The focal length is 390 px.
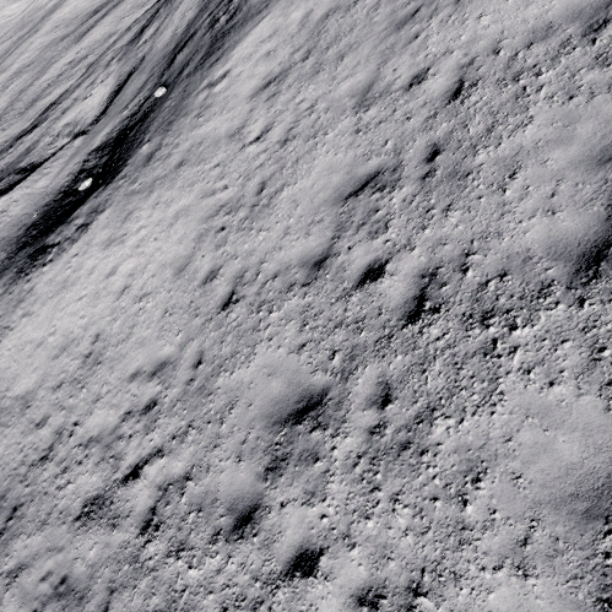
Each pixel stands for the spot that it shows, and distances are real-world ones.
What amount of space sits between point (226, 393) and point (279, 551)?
105 inches

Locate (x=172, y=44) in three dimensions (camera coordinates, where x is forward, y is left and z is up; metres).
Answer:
(19.97, 6.89, 13.56)

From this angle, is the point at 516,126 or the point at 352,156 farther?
the point at 352,156

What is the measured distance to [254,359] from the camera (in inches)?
280

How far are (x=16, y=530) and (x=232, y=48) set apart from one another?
14639mm

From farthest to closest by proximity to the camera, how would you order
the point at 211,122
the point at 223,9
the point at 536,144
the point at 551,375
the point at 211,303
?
1. the point at 223,9
2. the point at 211,122
3. the point at 211,303
4. the point at 536,144
5. the point at 551,375

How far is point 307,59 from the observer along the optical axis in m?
10.1

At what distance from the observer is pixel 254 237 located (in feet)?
28.1

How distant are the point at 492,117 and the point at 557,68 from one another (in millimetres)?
1098

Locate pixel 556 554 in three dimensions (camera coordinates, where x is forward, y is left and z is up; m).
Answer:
(3.81, -2.42, -2.39)

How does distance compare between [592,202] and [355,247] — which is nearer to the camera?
[592,202]

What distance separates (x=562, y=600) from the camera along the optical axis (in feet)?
12.1

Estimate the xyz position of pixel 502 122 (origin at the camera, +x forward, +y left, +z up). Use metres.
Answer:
(5.90, -3.09, 2.90)

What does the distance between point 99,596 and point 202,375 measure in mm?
3909

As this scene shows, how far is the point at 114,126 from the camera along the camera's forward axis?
18.8 m

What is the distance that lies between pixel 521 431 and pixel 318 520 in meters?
2.85

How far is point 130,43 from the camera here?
27564 millimetres

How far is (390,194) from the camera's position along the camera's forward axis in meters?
6.72

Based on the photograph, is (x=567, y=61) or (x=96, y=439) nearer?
(x=567, y=61)

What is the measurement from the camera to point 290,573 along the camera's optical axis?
5.32 m

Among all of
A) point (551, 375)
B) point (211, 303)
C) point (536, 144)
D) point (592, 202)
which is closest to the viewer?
point (551, 375)

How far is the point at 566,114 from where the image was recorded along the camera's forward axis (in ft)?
17.4

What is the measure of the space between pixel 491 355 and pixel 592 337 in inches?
42.5
